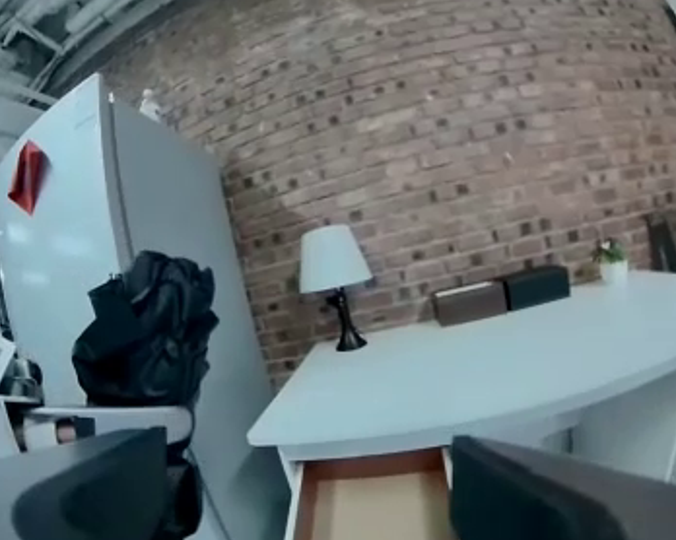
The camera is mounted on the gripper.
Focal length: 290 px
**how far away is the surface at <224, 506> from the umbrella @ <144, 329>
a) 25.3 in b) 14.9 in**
a) 25.3 in

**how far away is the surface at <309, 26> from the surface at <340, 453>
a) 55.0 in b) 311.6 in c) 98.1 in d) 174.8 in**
a) 55.0 in

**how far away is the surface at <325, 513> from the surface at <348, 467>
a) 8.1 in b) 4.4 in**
b) 4.4 in

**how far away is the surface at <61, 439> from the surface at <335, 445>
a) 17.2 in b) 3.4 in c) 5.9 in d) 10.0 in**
a) 17.2 in

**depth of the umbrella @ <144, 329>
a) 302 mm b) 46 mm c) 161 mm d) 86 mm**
c) 161 mm

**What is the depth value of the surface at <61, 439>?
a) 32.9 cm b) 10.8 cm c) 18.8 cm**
b) 10.8 cm

